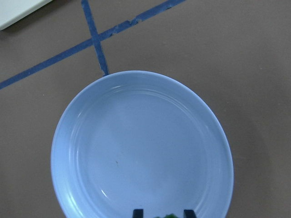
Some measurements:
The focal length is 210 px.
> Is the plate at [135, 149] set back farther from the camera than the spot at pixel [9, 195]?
No.
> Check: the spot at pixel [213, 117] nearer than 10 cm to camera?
No.
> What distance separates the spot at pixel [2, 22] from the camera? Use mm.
303 mm.
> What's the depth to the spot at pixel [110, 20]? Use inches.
10 in.
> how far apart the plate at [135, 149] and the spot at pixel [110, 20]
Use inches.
6 in.
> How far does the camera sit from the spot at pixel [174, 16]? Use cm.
23 cm.
